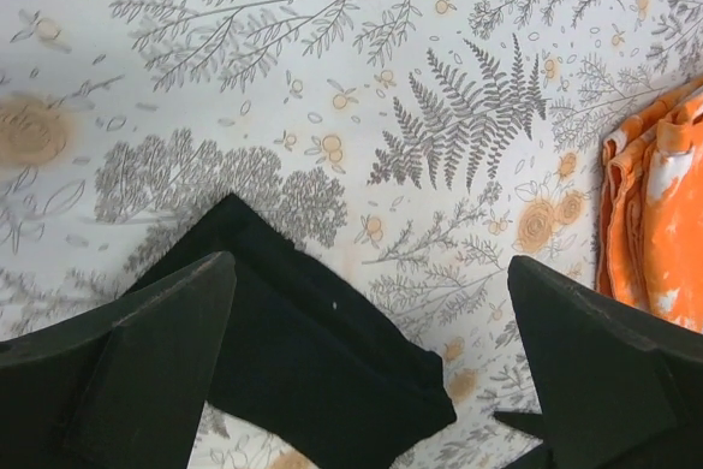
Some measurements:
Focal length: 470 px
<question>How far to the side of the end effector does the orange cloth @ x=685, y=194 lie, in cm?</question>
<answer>Right 25.6cm</answer>
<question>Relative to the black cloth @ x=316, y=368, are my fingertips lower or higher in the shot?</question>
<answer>Higher</answer>
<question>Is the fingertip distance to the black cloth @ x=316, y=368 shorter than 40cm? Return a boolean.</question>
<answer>True</answer>
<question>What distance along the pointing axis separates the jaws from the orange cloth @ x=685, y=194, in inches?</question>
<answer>6.8in</answer>
